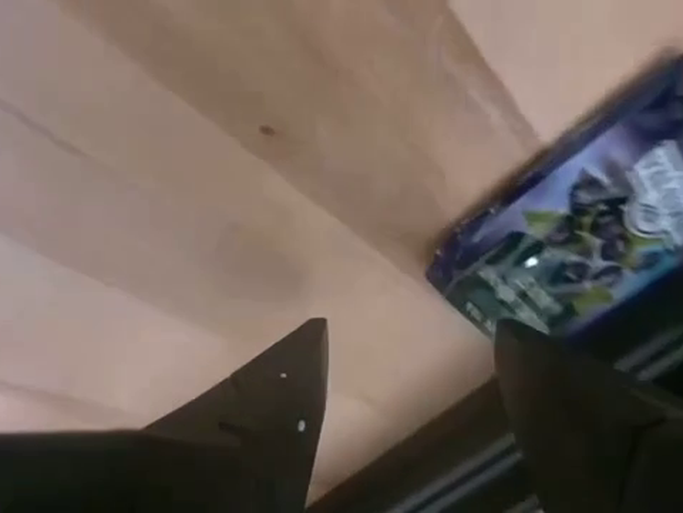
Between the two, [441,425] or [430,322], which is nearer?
[430,322]

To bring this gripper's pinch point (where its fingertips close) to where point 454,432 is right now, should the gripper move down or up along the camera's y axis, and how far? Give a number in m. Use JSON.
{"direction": "down", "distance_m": 0.039}

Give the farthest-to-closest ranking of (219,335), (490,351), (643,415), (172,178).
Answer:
(490,351) > (219,335) > (172,178) > (643,415)

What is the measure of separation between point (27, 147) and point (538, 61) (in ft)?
0.303

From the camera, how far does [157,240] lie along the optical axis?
9.5 centimetres

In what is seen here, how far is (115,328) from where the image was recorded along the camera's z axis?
0.353ft

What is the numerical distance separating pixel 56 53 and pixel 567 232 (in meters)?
0.107

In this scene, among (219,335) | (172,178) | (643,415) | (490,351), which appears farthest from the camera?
(490,351)

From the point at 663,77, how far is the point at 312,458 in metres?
0.104

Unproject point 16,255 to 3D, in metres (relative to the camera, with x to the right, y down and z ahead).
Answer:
(-0.062, 0.000, 0.092)

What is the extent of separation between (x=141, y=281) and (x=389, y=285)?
56mm

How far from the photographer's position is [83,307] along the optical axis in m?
0.102

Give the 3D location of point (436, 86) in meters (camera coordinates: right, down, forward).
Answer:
(0.018, -0.032, 0.086)

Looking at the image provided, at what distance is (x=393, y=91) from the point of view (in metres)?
0.085

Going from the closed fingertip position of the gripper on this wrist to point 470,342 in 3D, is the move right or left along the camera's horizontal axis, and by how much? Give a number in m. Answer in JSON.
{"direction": "right", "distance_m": 0.020}

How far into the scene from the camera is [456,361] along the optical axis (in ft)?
0.456

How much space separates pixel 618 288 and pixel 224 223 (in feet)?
0.335

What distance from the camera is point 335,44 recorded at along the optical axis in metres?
0.078

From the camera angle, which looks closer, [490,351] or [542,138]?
[542,138]

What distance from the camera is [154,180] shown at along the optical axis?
88 mm

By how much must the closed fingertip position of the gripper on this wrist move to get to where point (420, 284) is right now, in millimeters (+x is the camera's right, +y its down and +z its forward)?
(2, -12, 8)

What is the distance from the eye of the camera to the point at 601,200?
105mm

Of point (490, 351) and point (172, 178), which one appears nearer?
point (172, 178)

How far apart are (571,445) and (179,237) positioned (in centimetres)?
8.1

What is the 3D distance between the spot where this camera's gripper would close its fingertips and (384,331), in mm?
18

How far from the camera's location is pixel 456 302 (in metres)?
0.119

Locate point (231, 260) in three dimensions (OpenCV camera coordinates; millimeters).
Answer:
(-23, 1, 102)
